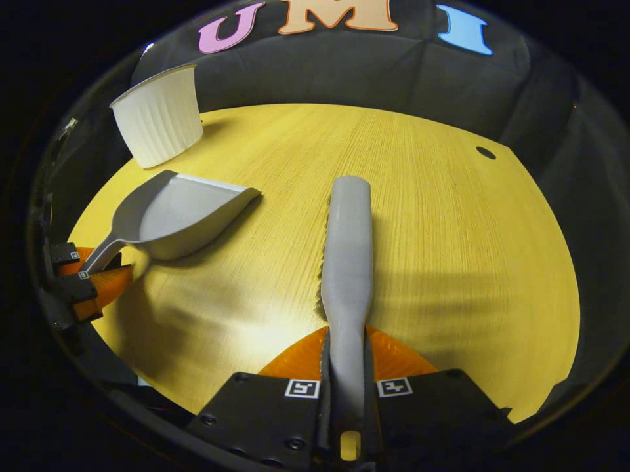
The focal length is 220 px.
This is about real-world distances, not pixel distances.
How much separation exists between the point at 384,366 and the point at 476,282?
5.67 inches

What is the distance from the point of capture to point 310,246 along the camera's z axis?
192mm

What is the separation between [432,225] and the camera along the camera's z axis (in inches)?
7.70

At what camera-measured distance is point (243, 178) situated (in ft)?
0.851

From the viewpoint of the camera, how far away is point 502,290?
5.58 inches

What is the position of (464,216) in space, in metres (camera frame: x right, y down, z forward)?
(0.173, -0.028, 0.200)

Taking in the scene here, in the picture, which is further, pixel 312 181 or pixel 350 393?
pixel 312 181

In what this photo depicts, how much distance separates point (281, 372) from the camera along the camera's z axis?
0.081 m

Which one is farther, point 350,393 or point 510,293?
point 510,293

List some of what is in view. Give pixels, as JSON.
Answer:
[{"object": "dustpan", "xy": [178, 213]}, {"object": "small grey broom", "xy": [348, 242]}, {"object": "bin", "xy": [158, 118]}]

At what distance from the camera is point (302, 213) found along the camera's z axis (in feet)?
0.710

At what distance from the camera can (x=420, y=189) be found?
22.9 cm

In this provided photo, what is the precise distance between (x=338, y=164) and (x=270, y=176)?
0.091 metres

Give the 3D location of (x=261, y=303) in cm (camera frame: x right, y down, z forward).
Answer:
(-4.6, 6.3, 16.2)

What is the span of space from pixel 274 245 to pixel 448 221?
0.186 metres

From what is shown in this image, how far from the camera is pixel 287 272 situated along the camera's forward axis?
178 mm

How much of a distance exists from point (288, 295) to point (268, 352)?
0.057m
